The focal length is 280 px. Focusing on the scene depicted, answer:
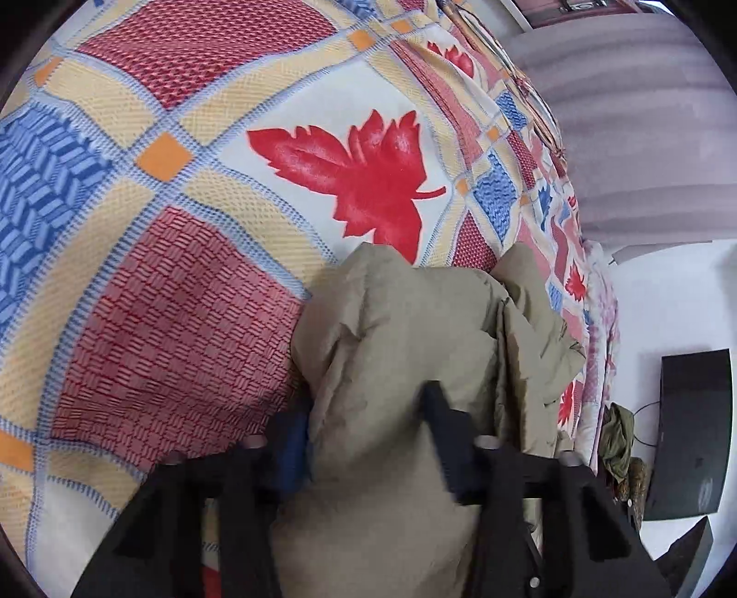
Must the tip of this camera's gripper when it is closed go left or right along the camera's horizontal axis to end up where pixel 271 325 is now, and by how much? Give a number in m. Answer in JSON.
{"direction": "left", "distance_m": 0.039}

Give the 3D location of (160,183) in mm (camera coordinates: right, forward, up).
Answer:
(-76, 74, 48)

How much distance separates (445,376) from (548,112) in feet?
2.372

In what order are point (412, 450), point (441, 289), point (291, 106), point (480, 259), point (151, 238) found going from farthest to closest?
1. point (480, 259)
2. point (441, 289)
3. point (291, 106)
4. point (412, 450)
5. point (151, 238)

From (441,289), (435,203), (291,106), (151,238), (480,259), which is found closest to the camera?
(151,238)

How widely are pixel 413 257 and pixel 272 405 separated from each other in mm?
141

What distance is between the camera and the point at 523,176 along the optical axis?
0.323 meters

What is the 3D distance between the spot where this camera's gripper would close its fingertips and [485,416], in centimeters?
7.9

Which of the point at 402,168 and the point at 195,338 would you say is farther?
the point at 402,168

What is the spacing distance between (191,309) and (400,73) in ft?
0.741

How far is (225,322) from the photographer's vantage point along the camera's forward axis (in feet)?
0.305

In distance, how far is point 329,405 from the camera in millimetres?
90

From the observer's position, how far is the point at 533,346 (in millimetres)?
181

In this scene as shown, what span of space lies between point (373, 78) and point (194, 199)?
6.27 inches

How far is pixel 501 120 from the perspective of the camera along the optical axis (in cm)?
26.9

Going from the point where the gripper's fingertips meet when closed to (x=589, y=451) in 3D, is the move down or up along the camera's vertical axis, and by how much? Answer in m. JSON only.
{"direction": "down", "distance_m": 0.387}

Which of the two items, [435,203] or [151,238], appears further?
[435,203]

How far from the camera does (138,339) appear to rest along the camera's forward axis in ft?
0.224

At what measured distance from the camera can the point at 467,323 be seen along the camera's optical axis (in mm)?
161

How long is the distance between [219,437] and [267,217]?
89mm

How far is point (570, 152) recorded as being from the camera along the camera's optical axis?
2.112ft

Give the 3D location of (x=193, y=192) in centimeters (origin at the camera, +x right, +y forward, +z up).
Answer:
(-6.6, 8.4, 4.5)

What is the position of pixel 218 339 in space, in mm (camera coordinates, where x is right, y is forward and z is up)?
(-54, 91, -9)

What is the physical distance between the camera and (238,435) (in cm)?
9.4

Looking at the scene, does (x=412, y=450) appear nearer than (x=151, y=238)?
No

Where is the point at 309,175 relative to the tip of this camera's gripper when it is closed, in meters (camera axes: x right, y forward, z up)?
(-0.031, 0.000, 0.106)

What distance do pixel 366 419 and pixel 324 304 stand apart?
4.5cm
